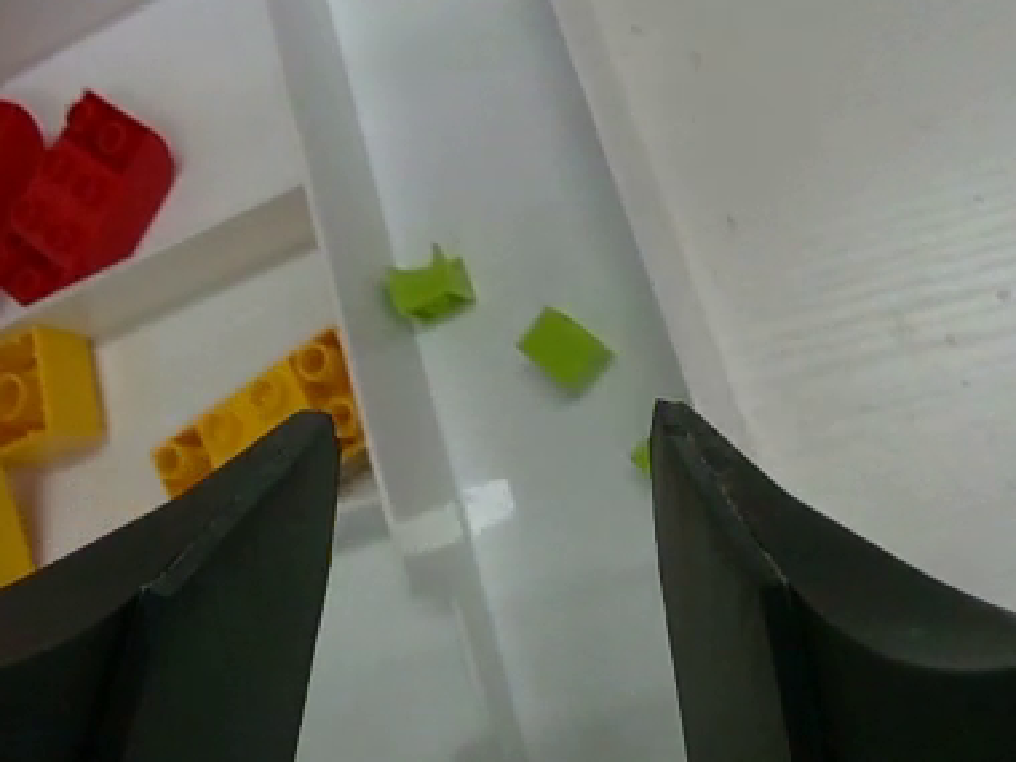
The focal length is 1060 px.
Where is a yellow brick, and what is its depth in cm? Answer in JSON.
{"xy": [33, 378], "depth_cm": 29.5}
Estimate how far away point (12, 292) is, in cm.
30.1
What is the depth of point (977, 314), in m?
0.23
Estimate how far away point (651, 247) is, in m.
0.26
